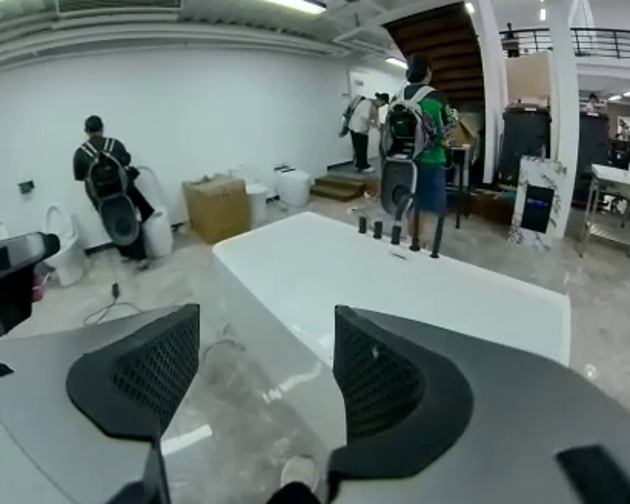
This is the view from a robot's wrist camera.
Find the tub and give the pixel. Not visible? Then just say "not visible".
(420, 291)
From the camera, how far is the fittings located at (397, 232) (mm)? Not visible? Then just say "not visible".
1161 mm.
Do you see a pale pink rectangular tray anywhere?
No.
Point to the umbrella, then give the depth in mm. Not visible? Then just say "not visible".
not visible
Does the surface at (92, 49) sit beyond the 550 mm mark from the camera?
Yes.
